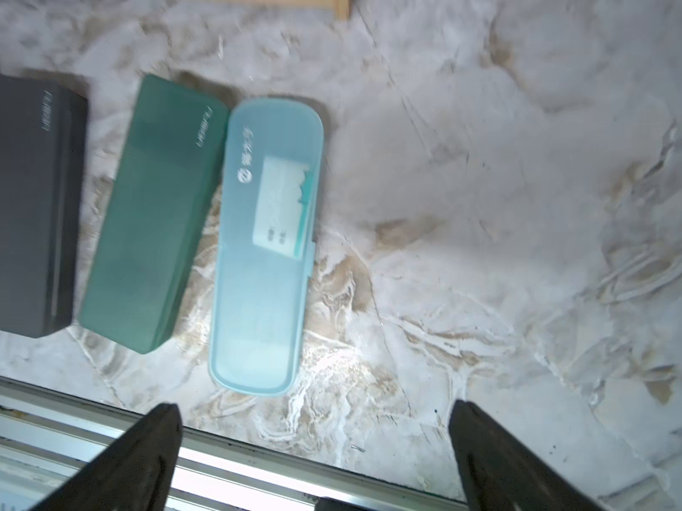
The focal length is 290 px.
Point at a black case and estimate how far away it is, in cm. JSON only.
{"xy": [35, 116], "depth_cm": 22.4}
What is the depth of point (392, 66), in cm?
22.1
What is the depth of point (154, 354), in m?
0.258
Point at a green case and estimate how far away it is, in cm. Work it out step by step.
Location: (166, 183)
Edges: (121, 344), (191, 90)
Size in pixels = sqrt((191 - 121)**2 + (344 - 90)**2) = 263 px
Actual size ~ 19.2 cm
Distance = focal length * actual size / size in pixels = 290 * 19.2 / 263 = 21.2 cm
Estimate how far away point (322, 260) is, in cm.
23.7
